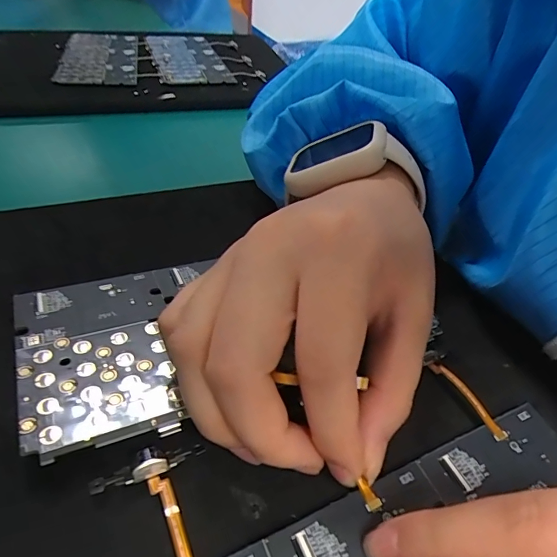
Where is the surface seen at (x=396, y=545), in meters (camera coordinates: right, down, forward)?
(0.031, 0.071, 0.115)

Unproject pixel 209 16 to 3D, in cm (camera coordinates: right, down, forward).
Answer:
(-13.9, -52.4, 86.1)

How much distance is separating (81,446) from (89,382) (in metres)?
0.023

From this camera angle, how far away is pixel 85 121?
401 mm

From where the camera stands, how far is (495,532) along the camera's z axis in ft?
0.329

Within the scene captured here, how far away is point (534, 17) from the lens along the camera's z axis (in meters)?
0.188

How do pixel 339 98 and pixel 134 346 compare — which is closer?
pixel 134 346

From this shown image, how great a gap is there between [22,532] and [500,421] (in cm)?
15.9

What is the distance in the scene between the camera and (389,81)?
0.729 feet

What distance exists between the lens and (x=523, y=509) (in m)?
0.099

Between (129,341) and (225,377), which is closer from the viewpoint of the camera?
(225,377)

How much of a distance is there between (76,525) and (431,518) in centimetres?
9.9

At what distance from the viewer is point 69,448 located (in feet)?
0.424

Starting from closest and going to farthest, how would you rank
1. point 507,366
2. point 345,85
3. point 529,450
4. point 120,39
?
point 529,450
point 507,366
point 345,85
point 120,39

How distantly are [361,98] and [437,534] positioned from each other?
0.578ft

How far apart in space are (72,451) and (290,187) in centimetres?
13.6

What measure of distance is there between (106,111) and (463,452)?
1.348 feet

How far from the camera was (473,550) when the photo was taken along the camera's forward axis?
10.2 cm

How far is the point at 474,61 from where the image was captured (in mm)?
219

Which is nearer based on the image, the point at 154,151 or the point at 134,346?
the point at 134,346

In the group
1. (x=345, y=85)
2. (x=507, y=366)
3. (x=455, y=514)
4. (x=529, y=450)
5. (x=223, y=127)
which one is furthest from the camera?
(x=223, y=127)

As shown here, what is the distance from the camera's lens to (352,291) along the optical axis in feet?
0.398

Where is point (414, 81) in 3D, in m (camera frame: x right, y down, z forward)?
(0.069, -0.100, 0.219)
